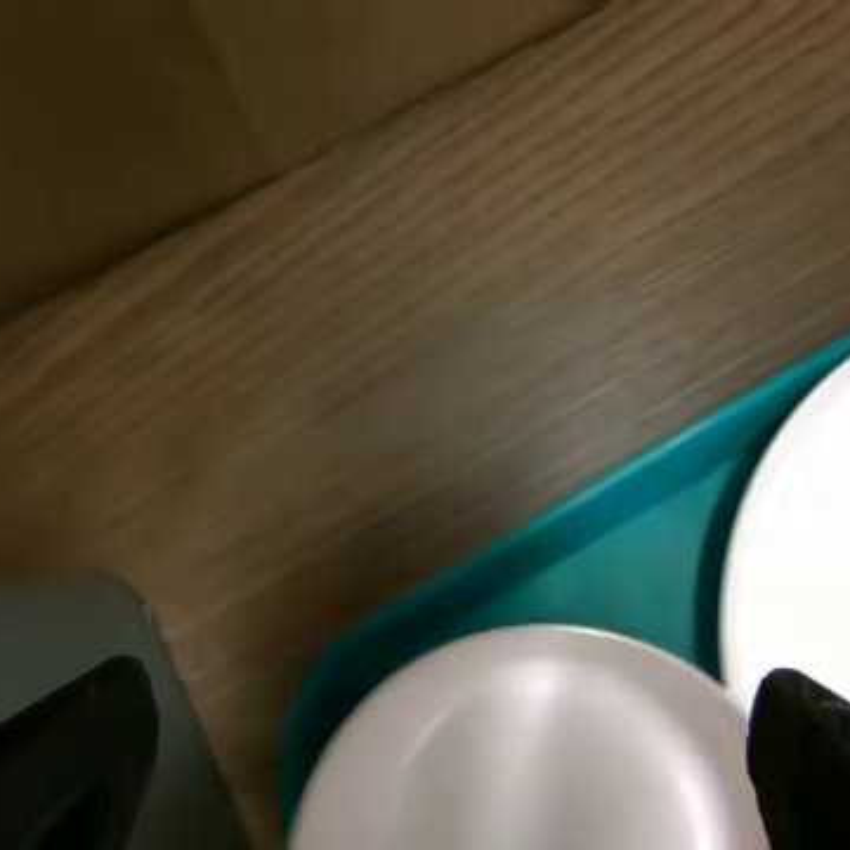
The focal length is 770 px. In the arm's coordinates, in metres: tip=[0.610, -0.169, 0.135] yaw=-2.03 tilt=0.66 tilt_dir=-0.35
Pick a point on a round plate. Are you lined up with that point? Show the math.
Round plate: pixel (551, 740)
Where the gripper would land if lowered straight down: (482, 648)
Error right in the picture ≈ 0.016 m
Error up in the picture ≈ -0.020 m
Picture right, in the arm's axes = (cos(yaw), sin(yaw)) = (cos(-2.03), sin(-2.03)) = (-0.443, -0.896)
Picture up, in the arm's axes = (-sin(yaw), cos(yaw)) = (0.896, -0.443)
Move = error right * picture right + error up * picture up = 0.016 * (-0.443, -0.896) + (-0.020) * (0.896, -0.443) = (-0.025, -0.005) m
Target = tip + move = (0.610, -0.169) + (-0.025, -0.005) = (0.585, -0.174) m
Length of the move = sqrt((-0.025)^2 + (-0.005)^2) = 0.025 m
Lined up (within 0.02 m)? 0.025 >= 0.02, so no
